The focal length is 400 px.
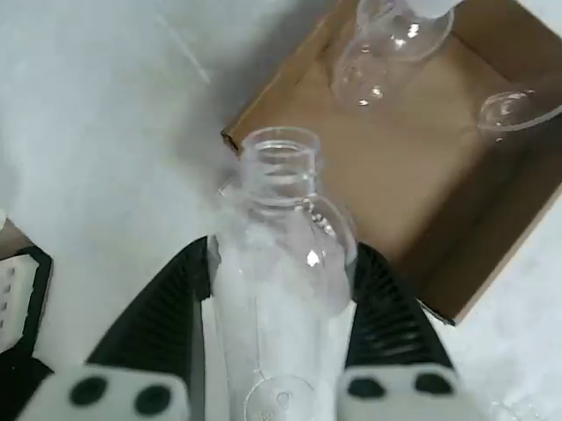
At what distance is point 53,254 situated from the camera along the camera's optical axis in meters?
0.256

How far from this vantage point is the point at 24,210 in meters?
0.257

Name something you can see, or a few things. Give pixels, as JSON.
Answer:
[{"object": "uncapped bottle", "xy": [281, 175]}]

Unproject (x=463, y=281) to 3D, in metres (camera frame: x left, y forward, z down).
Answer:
(-0.106, 0.229, 0.041)

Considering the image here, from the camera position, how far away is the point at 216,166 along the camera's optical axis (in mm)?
260

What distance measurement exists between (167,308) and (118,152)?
7.36 inches

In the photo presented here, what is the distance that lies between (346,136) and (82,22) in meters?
0.190

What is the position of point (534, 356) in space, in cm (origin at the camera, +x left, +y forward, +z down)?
(-16.3, 25.3, 9.4)

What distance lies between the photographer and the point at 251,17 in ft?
0.879

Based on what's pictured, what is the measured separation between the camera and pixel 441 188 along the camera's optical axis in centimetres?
26.8

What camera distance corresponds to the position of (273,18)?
0.268m

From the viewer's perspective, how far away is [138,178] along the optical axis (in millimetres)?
260

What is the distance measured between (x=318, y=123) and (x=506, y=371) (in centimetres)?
20.1

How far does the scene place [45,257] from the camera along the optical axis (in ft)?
0.848

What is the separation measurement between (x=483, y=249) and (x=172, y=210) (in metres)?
0.193
